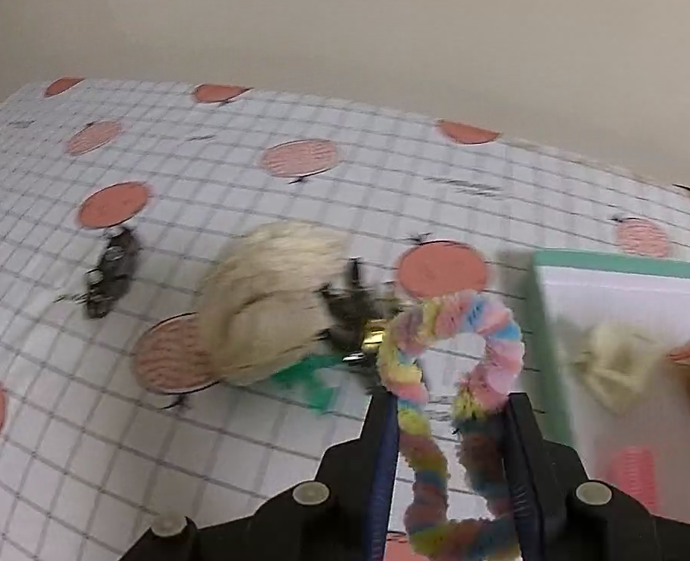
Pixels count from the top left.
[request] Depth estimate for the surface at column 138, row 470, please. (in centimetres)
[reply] 23.1 centimetres from the camera.
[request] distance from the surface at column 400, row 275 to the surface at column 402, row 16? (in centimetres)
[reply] Roughly 31.2 centimetres.
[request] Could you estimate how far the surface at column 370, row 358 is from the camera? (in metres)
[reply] Approximately 0.257 metres.
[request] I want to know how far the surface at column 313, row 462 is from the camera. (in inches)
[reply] Roughly 9.4 inches from the viewpoint.
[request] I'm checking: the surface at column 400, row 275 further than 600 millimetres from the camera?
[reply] no
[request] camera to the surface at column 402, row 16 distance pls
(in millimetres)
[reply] Roughly 452 millimetres.
